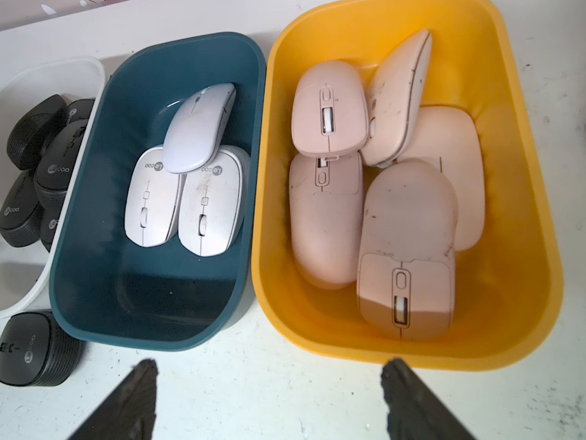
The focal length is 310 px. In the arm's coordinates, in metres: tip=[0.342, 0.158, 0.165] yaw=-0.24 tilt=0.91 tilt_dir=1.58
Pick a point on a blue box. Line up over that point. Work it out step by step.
Blue box: at (136, 308)
Going straight down, the gripper lands at: (320, 361)
Offset right in the image ≈ -0.174 m
Offset up in the image ≈ 0.035 m
Image right, in the arm's axes = (cos(yaw), sin(yaw)) = (cos(-0.24), sin(-0.24)) = (0.971, -0.238)
Image up, in the arm's axes = (-sin(yaw), cos(yaw)) = (0.238, 0.971)
Move = offset right × image right + offset up × image up = -0.174 × (0.971, -0.238) + 0.035 × (0.238, 0.971) = (-0.161, 0.075) m
Goal = tip + move = (0.342, 0.158) + (-0.161, 0.075) = (0.181, 0.233) m
Distance to move = √((-0.161)² + 0.075²) = 0.178 m
Lined up to begin with (within 0.02 m)? 0.178 ≥ 0.02, so no
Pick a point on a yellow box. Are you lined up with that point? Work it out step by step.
Yellow box: at (501, 308)
Going straight down, the gripper lands at: (320, 361)
Offset right in the image ≈ 0.105 m
Offset up in the image ≈ 0.028 m
Image right, in the arm's axes = (cos(yaw), sin(yaw)) = (cos(-0.24), sin(-0.24)) = (0.971, -0.238)
Image up, in the arm's axes = (-sin(yaw), cos(yaw)) = (0.238, 0.971)
Move = offset right × image right + offset up × image up = 0.105 × (0.971, -0.238) + 0.028 × (0.238, 0.971) = (0.109, 0.002) m
Goal = tip + move = (0.342, 0.158) + (0.109, 0.002) = (0.451, 0.160) m
Distance to move = √(0.109² + 0.002²) = 0.109 m
Lined up (within 0.02 m)? 0.109 ≥ 0.02, so no
